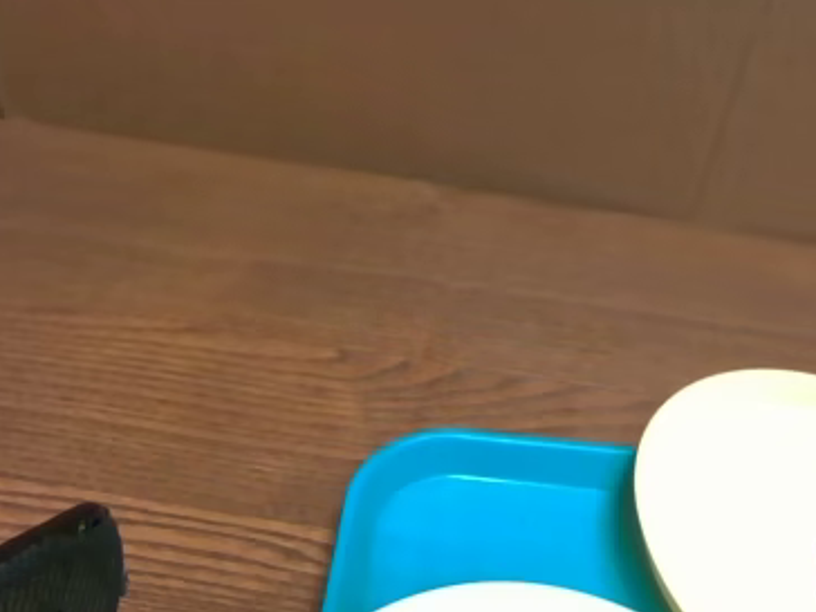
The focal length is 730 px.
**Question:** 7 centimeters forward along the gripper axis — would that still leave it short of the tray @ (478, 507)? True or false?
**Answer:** True.

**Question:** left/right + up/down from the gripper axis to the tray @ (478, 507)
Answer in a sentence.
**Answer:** The alignment correction needed for the tray @ (478, 507) in the gripper frame is 0.2 centimeters to the right and 15.2 centimeters down.

